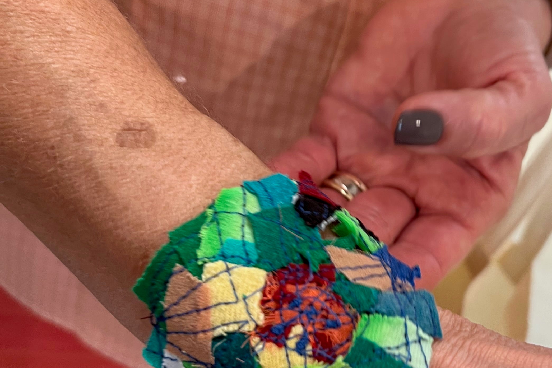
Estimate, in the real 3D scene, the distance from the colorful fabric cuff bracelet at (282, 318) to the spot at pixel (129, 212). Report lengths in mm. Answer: approx. 55 mm
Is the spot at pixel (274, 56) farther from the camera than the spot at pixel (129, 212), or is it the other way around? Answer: the spot at pixel (274, 56)
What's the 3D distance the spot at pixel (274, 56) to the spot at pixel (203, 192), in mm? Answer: approx. 120 mm
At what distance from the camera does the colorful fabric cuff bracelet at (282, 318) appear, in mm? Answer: approx. 245 mm
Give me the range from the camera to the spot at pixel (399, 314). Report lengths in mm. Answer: approx. 256 mm
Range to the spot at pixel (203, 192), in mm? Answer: approx. 255 mm
